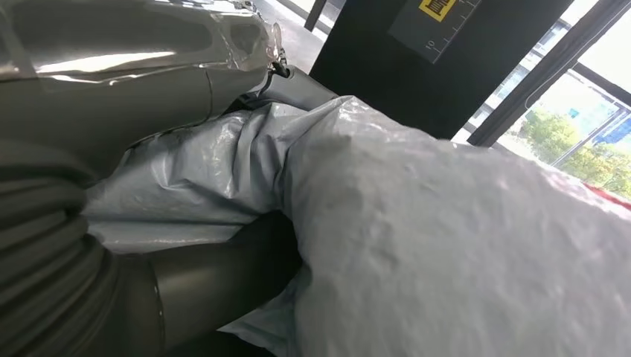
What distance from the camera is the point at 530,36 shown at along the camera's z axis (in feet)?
0.730

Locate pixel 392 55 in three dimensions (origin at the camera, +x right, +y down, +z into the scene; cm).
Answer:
(6.4, -10.2, 27.0)

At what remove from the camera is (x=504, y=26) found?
226mm

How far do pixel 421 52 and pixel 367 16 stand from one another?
54 millimetres

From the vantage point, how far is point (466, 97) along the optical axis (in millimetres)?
261

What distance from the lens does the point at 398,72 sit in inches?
10.81

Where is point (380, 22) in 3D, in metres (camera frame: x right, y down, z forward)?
(0.053, -0.125, 0.261)

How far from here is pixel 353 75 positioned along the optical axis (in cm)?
29.3

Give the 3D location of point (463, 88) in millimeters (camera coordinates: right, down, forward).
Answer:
(119, -71, 258)

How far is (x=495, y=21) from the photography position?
22.7 centimetres

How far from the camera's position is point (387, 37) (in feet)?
0.868

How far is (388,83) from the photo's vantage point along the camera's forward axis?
0.283 meters

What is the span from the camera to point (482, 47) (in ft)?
0.781
